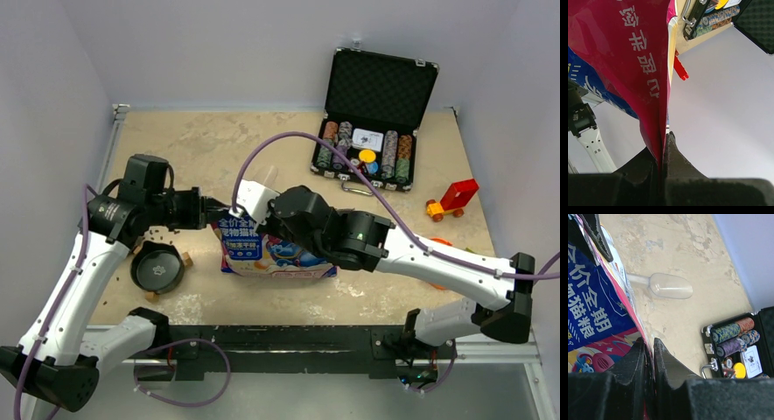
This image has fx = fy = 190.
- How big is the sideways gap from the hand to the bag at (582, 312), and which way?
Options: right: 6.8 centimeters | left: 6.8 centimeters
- left: 6.8 centimeters
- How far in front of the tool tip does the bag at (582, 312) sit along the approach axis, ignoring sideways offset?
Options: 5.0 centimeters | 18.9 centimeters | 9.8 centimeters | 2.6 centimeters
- 5.0 centimeters
